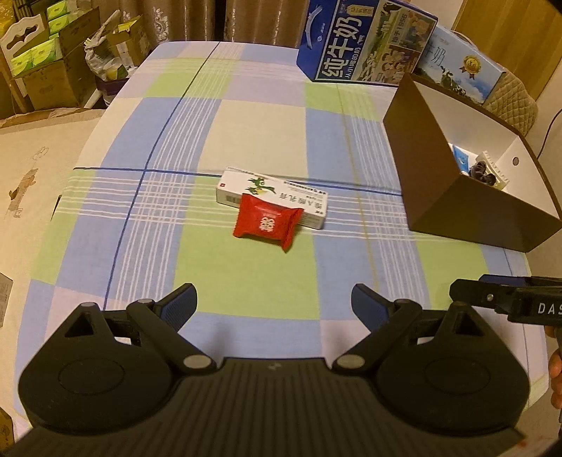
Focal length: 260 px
Operator: Need the farther of the red packet located at 268,222 and the spot at 281,30 from the camera. Answer in a sentence.
Robot: Given the red packet located at 268,222 and the spot at 281,30, the farther one from the lens is the spot at 281,30.
Operator: Which is closer to where the photo was taken from, the spot at 211,349 or the long white medicine box located at 272,201? Answer in a sentence.
Robot: In the comparison between the spot at 211,349 and the long white medicine box located at 272,201, the closer to the camera is the spot at 211,349.
Operator: Camera-to-spot at 253,300 range? Roughly is fine. Answer in a sentence.
Robot: From where the picture was taken, the spot at 253,300 is about 25cm away.
Operator: When you look at this photo, can you tell me which of the two, the checked tablecloth located at 246,281 or the spot at 72,98, is positioned farther away from the camera that took it? Answer in a sentence.
Robot: Checking the checked tablecloth located at 246,281 against the spot at 72,98, the farther from the camera turns out to be the spot at 72,98.
Operator: Which of the spot at 80,149 or the spot at 304,8 is the shorter distance from the camera? Answer in a sentence.
Robot: Checking the spot at 80,149 against the spot at 304,8, the one with less depth is the spot at 80,149.
